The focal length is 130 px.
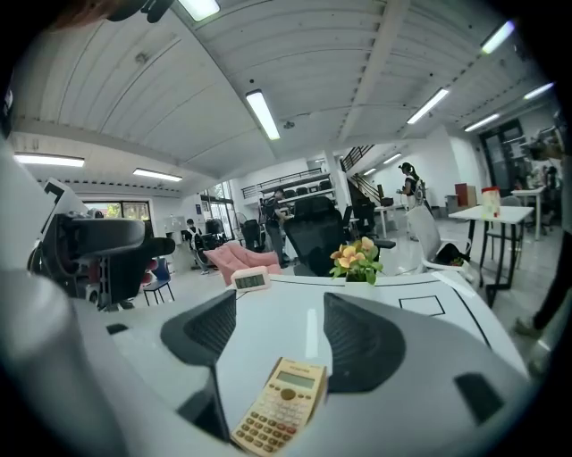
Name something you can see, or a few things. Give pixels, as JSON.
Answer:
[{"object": "calculator", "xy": [279, 406]}]

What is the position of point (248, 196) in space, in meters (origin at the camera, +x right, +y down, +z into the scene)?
(-1.050, -1.107, 4.497)

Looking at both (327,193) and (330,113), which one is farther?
(327,193)

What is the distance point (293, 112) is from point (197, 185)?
362.9 cm

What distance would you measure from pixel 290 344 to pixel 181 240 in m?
4.92

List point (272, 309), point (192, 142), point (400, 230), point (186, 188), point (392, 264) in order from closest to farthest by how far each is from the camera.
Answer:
point (272, 309), point (392, 264), point (192, 142), point (400, 230), point (186, 188)

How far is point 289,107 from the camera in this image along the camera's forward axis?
1.84m

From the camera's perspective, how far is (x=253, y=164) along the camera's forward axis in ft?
11.87

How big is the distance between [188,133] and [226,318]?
113.38 inches

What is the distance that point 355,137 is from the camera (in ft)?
9.85

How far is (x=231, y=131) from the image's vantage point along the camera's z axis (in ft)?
6.97

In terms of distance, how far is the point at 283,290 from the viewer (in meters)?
0.44

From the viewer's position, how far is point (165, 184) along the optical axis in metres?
3.29

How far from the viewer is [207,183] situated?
3.92 metres

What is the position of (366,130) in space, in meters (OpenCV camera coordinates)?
(2.306, -2.578, 2.700)

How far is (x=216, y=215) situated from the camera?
4579 millimetres

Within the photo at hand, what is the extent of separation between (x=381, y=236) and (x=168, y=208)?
6.22 metres
